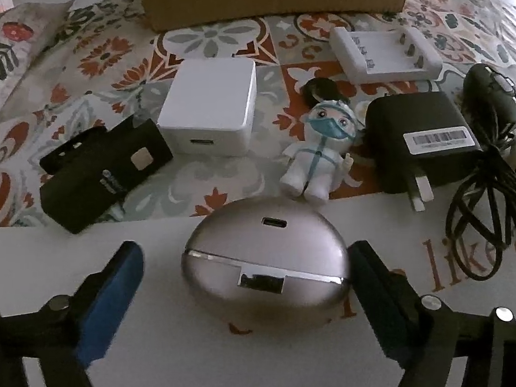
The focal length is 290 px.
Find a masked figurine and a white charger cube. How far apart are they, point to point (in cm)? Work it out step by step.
Masked figurine: pixel (318, 149), depth: about 12.3 cm
White charger cube: pixel (210, 114), depth: about 13.3 cm
Offset in the image plane: about 5.1 cm
Depth offset = 13.3 - 12.3 = 1.0 cm
Total distance = sqrt(offset in the image plane^2 + depth offset^2) = sqrt(5.1^2 + 1.0^2) = 5.2 cm
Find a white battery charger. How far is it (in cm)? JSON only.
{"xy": [384, 55], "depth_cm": 16.9}
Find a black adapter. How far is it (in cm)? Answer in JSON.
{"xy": [421, 139], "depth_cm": 10.9}
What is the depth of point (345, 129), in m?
0.123
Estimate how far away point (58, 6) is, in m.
0.230
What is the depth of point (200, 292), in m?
0.092
